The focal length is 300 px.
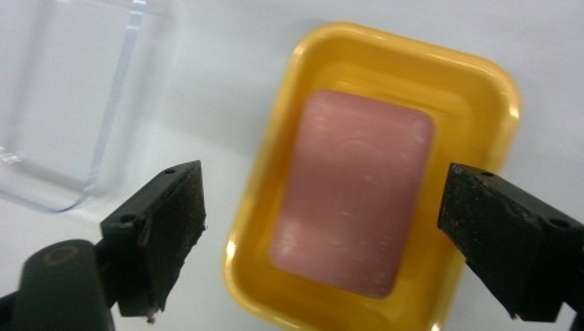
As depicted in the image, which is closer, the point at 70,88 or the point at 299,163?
the point at 299,163

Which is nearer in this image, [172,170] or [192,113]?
[172,170]

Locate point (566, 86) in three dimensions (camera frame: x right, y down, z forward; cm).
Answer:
(12.9, -3.7, 14.0)

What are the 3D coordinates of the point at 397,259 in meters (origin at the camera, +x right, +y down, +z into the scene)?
(0.040, 0.036, 0.113)

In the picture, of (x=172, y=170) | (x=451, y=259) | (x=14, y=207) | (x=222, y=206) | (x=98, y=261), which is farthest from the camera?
(x=14, y=207)

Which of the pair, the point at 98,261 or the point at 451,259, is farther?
the point at 451,259

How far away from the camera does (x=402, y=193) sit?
0.112 meters

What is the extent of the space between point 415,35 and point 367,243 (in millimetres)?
108

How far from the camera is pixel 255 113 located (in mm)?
165

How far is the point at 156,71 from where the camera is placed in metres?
0.175

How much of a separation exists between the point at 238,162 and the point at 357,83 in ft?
0.245

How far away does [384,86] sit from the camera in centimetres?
14.0

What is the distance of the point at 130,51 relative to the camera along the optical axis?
0.177 metres

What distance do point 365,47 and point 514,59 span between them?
0.080m

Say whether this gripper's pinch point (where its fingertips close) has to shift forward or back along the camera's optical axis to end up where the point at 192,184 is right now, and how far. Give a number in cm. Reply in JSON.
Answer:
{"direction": "back", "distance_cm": 2.3}

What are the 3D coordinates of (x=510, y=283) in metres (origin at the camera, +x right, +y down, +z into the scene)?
(0.050, 0.027, 0.068)

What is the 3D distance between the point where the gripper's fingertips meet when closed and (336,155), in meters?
0.014

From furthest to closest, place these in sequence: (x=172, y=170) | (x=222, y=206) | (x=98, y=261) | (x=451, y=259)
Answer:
1. (x=222, y=206)
2. (x=451, y=259)
3. (x=172, y=170)
4. (x=98, y=261)

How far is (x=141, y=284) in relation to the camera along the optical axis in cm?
6.6

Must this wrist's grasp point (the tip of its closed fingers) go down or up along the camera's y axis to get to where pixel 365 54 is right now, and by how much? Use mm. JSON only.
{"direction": "up", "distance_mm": 54}

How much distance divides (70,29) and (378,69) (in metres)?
0.187

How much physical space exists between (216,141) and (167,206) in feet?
0.321

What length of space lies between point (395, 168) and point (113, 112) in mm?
163

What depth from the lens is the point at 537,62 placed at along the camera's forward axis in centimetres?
14.2

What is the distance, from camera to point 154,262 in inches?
2.68

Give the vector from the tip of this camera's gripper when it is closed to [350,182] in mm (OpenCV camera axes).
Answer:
(14, 0, 3)

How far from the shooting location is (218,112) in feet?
0.552
